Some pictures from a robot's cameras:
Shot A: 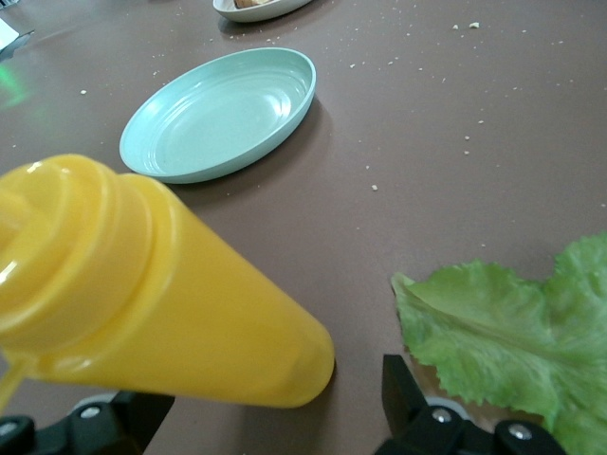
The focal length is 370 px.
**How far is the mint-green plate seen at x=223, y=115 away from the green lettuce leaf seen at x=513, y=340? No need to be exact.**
0.32 m

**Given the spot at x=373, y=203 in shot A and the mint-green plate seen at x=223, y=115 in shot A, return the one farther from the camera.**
The mint-green plate seen at x=223, y=115 in shot A

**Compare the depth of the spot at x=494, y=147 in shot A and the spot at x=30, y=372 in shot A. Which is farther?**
The spot at x=494, y=147 in shot A

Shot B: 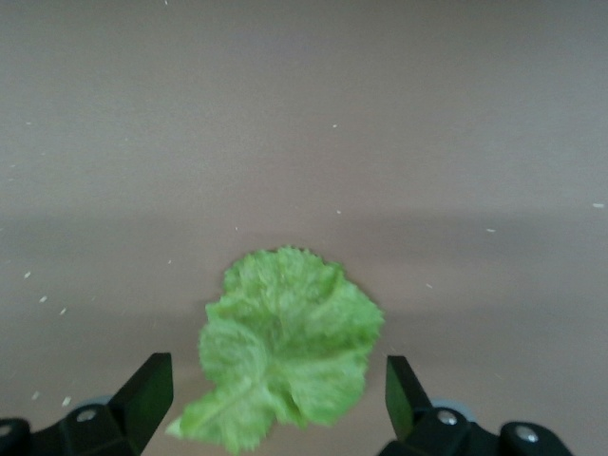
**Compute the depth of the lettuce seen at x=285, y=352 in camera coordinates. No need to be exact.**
0.25 m

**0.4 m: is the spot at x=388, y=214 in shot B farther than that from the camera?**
No

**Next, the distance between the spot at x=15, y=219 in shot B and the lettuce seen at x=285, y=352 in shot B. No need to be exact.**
0.21 m

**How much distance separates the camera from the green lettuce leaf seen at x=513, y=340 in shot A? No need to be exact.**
0.16 m

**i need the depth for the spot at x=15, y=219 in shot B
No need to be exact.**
0.25 m

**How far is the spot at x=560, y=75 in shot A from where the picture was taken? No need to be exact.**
0.28 m

